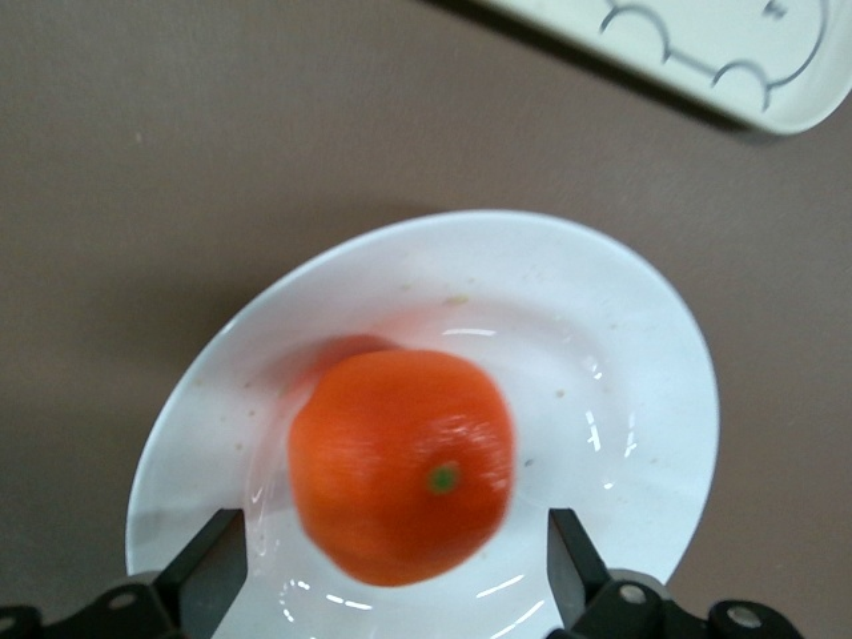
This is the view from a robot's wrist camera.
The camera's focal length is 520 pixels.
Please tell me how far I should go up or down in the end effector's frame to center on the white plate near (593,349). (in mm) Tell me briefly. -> Go 49 millimeters up.
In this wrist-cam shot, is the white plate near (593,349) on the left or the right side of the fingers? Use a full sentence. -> The white plate near (593,349) is positioned to the gripper's right.
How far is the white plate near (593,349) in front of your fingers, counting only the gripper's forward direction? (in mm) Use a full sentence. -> The fingertips would come level with the white plate near (593,349) after a forward move of 46 millimeters.
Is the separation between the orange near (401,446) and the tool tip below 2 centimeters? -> no
